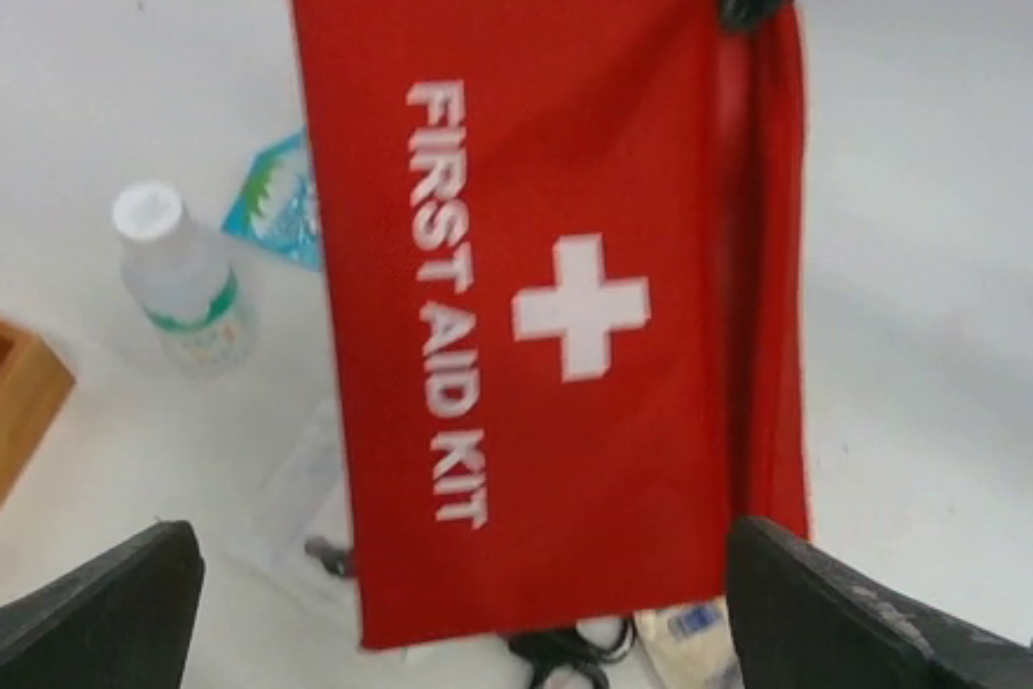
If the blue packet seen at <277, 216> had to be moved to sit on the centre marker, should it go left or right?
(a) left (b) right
b
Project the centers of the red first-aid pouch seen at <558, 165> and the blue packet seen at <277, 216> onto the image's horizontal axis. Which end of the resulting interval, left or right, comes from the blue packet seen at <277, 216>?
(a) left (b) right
a
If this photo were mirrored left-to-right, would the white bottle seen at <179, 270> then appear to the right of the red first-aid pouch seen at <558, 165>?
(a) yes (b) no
a
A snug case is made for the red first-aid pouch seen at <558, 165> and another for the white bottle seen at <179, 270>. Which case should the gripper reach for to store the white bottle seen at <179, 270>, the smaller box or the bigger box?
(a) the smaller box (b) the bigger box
a
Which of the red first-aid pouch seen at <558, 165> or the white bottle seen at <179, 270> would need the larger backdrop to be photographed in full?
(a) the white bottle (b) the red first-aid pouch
b
